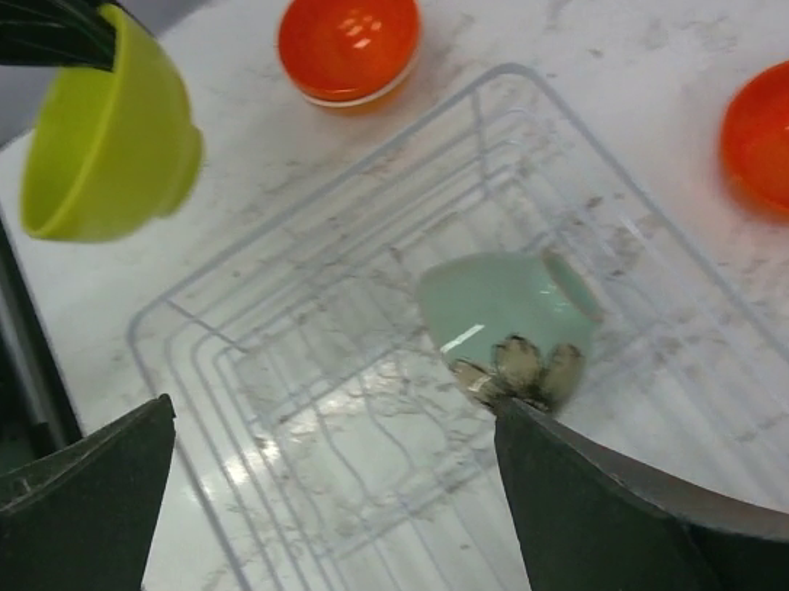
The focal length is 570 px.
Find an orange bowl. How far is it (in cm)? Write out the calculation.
Position in the image: (348, 37)
Endpoints: (278, 45), (417, 45)
Size in pixels = 417 − 278 = 139 px
True size ≈ 11.3 cm
Depth = focal length × true size / size in pixels = 570 × 11.3 / 139 = 46.3 cm
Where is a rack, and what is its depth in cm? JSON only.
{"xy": [337, 456], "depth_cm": 43.2}
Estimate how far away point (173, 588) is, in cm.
44.1
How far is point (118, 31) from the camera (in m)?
0.231
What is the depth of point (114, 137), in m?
0.214
